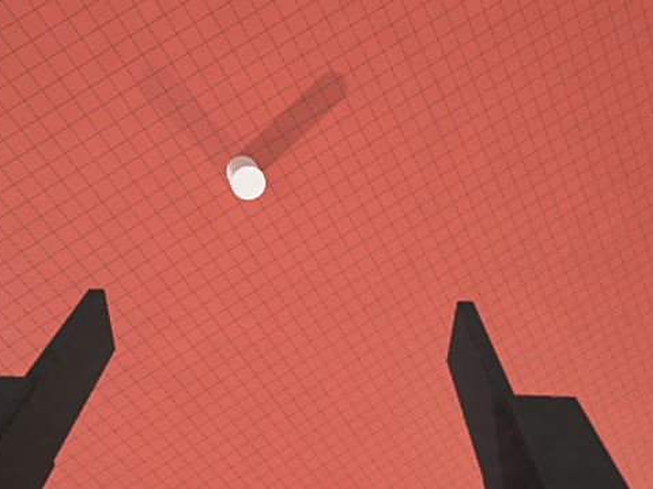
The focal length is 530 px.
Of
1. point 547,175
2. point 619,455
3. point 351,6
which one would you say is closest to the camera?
point 351,6

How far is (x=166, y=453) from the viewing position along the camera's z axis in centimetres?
33.4

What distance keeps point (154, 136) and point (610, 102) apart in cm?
27.1

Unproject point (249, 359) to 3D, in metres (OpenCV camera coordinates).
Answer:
(-0.048, 0.071, 0.327)

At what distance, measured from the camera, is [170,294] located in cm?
30.1

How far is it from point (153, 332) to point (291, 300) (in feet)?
0.27

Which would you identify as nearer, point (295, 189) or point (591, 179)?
point (295, 189)

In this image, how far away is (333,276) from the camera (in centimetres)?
32.3

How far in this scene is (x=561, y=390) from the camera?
1.314 feet

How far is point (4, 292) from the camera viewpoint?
0.28 m

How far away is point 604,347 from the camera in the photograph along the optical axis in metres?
0.40

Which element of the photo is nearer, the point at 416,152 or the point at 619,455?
the point at 416,152

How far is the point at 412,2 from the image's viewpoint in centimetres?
28.3

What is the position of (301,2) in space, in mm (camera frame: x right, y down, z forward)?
(-13, -123, 269)

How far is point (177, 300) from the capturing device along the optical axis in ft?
0.99

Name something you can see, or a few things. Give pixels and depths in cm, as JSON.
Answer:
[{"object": "cap", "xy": [245, 178], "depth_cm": 25.9}]

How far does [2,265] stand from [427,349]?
26.0cm

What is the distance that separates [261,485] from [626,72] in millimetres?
352
